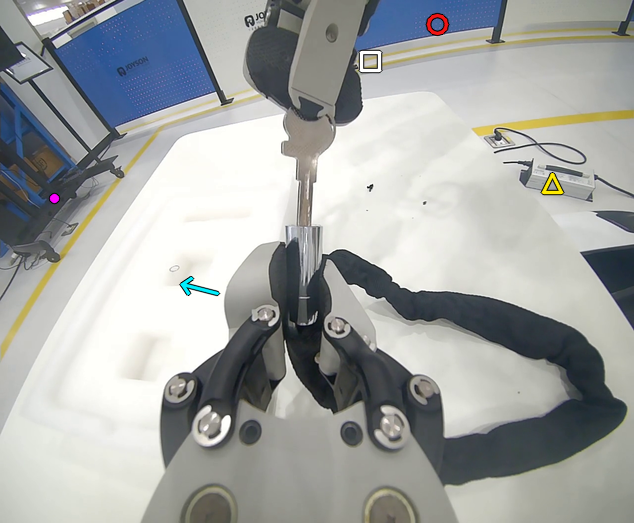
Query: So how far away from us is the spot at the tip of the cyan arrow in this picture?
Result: ~0.26 m
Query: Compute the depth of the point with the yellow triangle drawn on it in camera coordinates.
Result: ~0.95 m
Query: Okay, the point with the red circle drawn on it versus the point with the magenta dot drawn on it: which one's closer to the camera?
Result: the point with the magenta dot drawn on it
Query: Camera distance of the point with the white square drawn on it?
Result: ~2.44 m
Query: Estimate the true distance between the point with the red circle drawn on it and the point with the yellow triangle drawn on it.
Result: ~2.38 m
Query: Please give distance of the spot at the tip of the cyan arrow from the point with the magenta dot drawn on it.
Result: ~2.53 m
